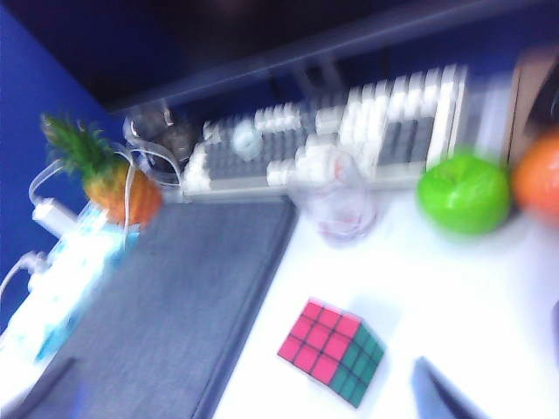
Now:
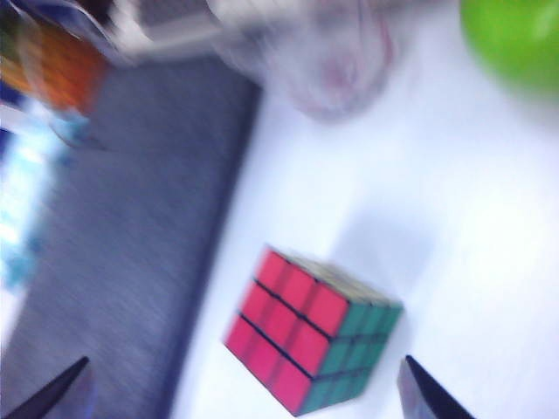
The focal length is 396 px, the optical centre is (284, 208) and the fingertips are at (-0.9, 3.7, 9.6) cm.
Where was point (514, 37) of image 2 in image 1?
[439, 206]
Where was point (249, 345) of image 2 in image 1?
[296, 351]
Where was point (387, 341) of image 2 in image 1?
[375, 371]
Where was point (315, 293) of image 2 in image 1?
[339, 321]
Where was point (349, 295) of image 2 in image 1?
[359, 323]
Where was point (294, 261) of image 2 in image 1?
[327, 307]
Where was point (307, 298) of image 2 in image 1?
[335, 323]
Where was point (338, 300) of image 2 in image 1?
[354, 323]
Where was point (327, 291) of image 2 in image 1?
[347, 319]
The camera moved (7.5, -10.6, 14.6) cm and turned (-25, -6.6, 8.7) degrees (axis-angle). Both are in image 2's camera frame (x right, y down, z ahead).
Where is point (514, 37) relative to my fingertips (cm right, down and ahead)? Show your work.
Same point in image 1: (439, 206)
Lens distortion: small
With the camera's turn undone = (439, 206) rotated by (25, 6.6, -8.7) degrees = (501, -18)
Parallax in y = -18 − 37 = -55 px
Pixels from centre = -18 − 208 = -226 px
Depth = (focal length × move down − pixels from centre × move ahead) / parallax = (396 × (-10.6) − (-226) × 14.6) / (-55) = (-4197.6 − (-3299.6)) / (-55) = -898 / (-55) = 16.3 cm
Right of the camera = (x − centre x) × depth / focal length = (514 − 284) × 16.3 / 396 = 9.5 cm
Down from the camera = (y − centre y) × depth / focal length = (37 − 208) × 16.3 / 396 = -7.0 cm
Offset = (right, down, depth) − fingertips = (9.5, -7.0, 16.3) − (-0.9, 3.7, 9.6) = (10.4, -10.7, 6.7) cm
If I closed now, would that point be between the fingertips? no
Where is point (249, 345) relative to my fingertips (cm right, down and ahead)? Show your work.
Same point in image 1: (296, 351)
Lens distortion: small
With the camera's turn undone = (296, 351) rotated by (25, 6.6, -8.7) degrees = (348, 167)
Parallax in y = 167 − 345 = -178 px
Pixels from centre = 167 − 208 = -41 px
Depth = (focal length × move down − pixels from centre × move ahead) / parallax = (396 × (-10.6) − (-41) × 14.6) / (-178) = (-4197.6 − (-598.6)) / (-178) = -3599 / (-178) = 20.2 cm
Right of the camera = (x − centre x) × depth / focal length = (249 − 284) × 20.2 / 396 = -1.8 cm
Down from the camera = (y − centre y) × depth / focal length = (345 − 208) × 20.2 / 396 = 7.0 cm
Offset = (right, down, depth) − fingertips = (-1.8, 7.0, 20.2) − (-0.9, 3.7, 9.6) = (-0.9, 3.3, 10.6) cm
If I closed now, would that point be between the fingertips? no
